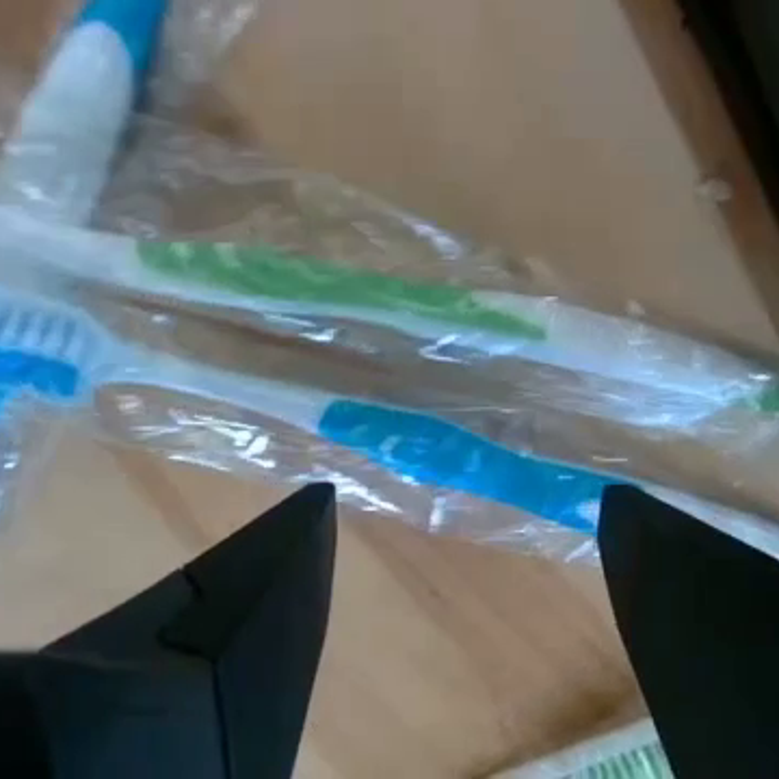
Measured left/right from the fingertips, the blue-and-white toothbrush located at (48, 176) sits 59mm left.
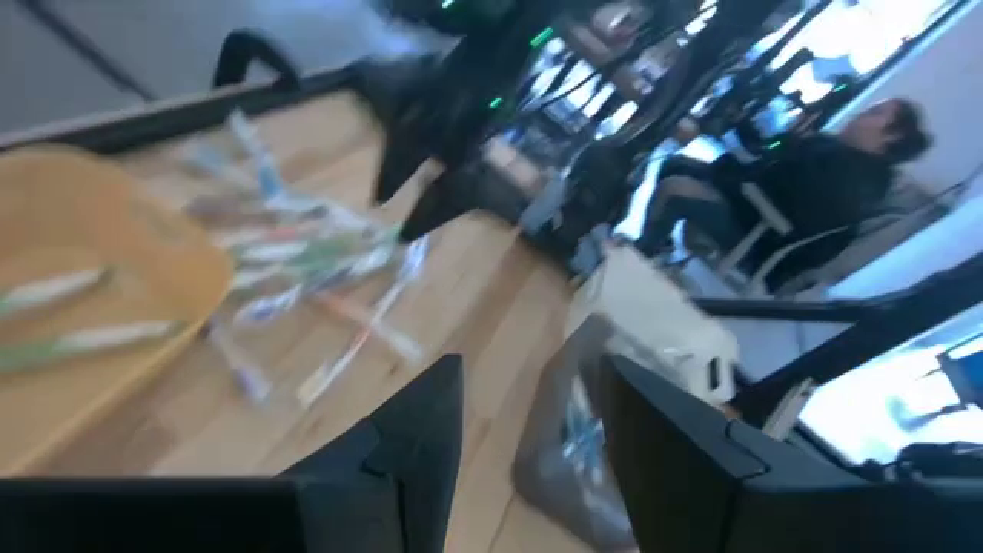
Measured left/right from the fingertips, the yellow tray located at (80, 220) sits 296mm left.
